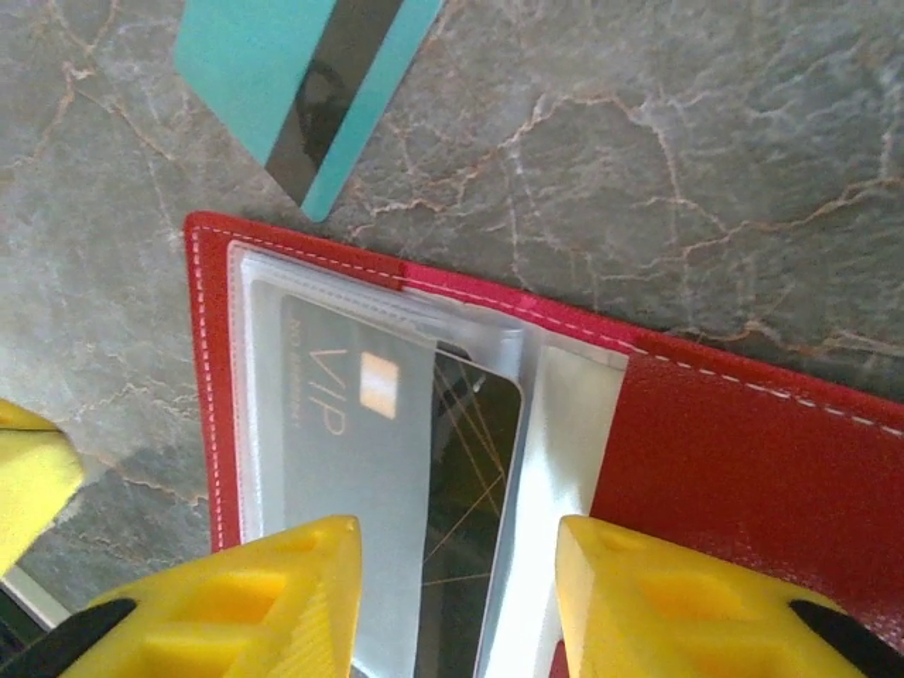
Operator: What horizontal direction, left or right, takes the red card holder at [735, 452] to the teal card at [283, 71] in this picture?
Robot: Left.
Operator: To put the teal card at [283, 71] at the red card holder at [735, 452], which way in the frame must it move? Answer with up or down.
Robot: Down.
Operator: Does pushing the gripper 2.7 inches ahead make its fingertips undershoot the teal card at [283, 71]? Return a boolean.
Robot: False
